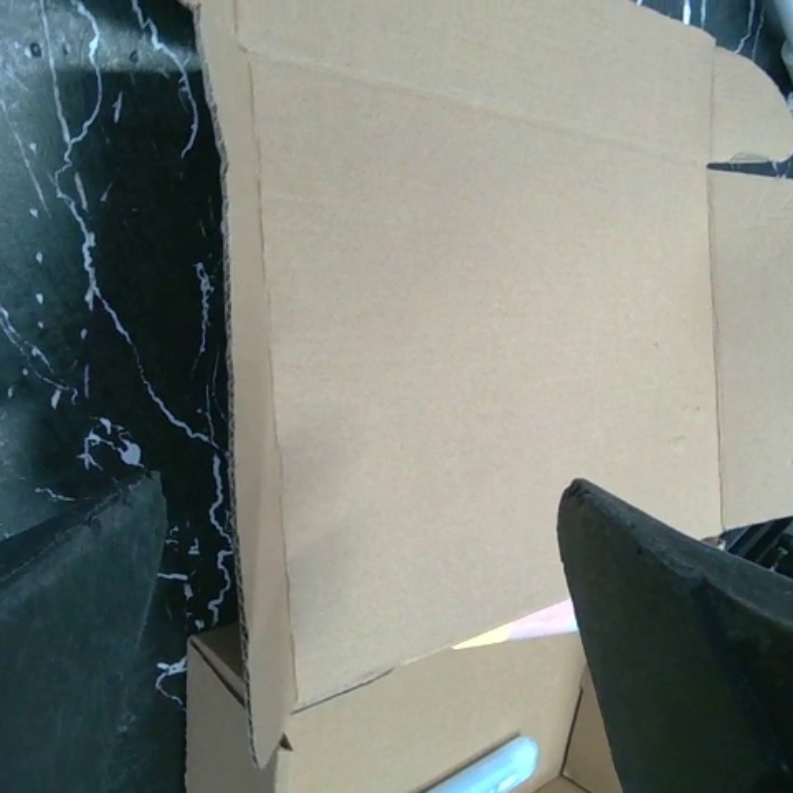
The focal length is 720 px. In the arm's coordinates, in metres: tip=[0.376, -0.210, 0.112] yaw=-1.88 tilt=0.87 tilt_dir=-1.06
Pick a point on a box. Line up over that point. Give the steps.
Box: at (385, 739)
Where the gripper would land: (250, 434)
Gap right in the picture ≈ 0.090 m
Gap up in the picture ≈ -0.179 m
Picture right, in the arm's axes = (cos(yaw), sin(yaw)) = (cos(-1.88), sin(-1.88)) = (-0.304, -0.953)
Picture up, in the arm's axes = (-sin(yaw), cos(yaw)) = (0.953, -0.304)
Move = gap right · picture right + gap up · picture up = 0.090 · (-0.304, -0.953) + (-0.179) · (0.953, -0.304) = (-0.198, -0.031) m
Target = tip + move = (0.376, -0.210) + (-0.198, -0.031) = (0.178, -0.241) m
Distance to move = √((-0.198)² + (-0.031)²) = 0.200 m
Already lined up (within 0.02 m)? 0.200 ≥ 0.02, so no
